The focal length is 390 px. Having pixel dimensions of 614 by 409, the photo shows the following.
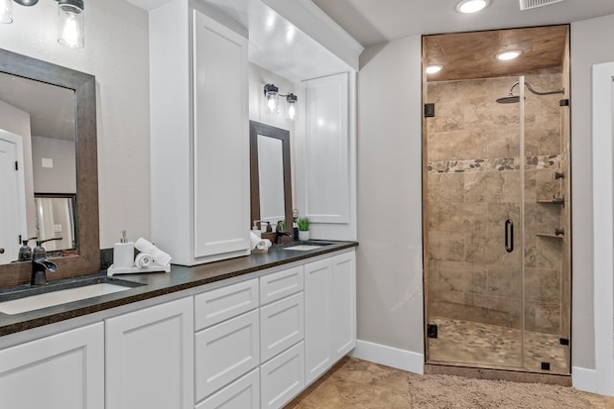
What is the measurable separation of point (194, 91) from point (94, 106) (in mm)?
484

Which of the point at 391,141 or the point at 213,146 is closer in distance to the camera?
the point at 213,146

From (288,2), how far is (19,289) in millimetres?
1966

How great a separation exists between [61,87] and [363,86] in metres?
2.15

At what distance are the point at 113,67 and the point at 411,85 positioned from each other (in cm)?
205

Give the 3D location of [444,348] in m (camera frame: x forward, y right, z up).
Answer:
(3.26, 1.14, -1.19)

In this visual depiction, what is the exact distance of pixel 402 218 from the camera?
305 centimetres

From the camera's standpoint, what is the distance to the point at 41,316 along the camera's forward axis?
118 cm

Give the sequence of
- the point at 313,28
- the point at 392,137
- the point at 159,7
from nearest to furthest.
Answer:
the point at 159,7, the point at 313,28, the point at 392,137

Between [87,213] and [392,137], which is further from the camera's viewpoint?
[392,137]

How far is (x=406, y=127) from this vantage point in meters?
3.02

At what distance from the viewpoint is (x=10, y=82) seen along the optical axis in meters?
1.65

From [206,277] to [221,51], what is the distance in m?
1.27

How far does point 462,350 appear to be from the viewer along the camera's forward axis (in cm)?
323

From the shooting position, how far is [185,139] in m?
2.05

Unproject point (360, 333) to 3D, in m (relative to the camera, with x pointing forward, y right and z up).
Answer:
(3.22, 0.44, -1.05)

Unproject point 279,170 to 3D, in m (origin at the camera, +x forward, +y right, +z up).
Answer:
(3.23, -0.23, 0.28)

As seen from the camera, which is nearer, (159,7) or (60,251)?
(60,251)

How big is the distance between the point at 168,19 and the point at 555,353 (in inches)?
142

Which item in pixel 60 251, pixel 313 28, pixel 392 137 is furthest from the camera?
pixel 392 137

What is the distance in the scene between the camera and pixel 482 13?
2574 mm

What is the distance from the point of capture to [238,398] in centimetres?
195

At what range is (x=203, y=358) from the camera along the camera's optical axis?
68.9 inches
